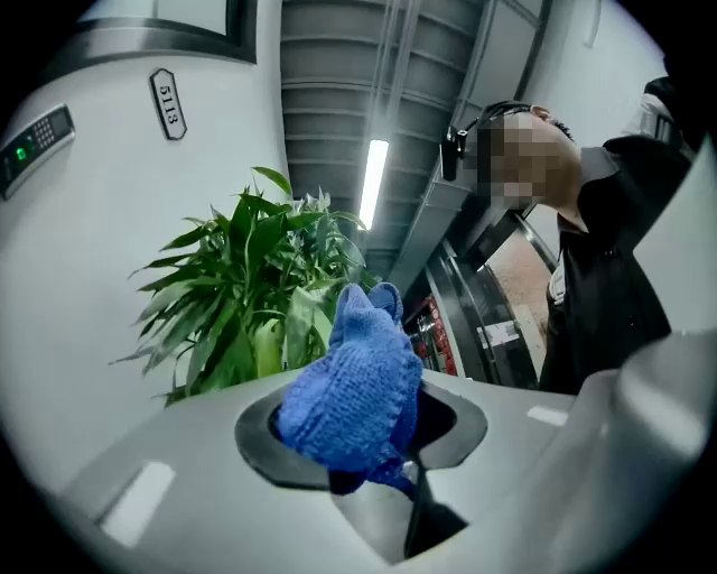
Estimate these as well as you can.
Estimate how far from the lens the point at (392, 229) is. In feet, please.
8.9
Estimate how far from the lens the point at (242, 350) is. In feet, please.
0.6
Estimate how far from the lens the point at (427, 271) is. In feet, please.
10.9
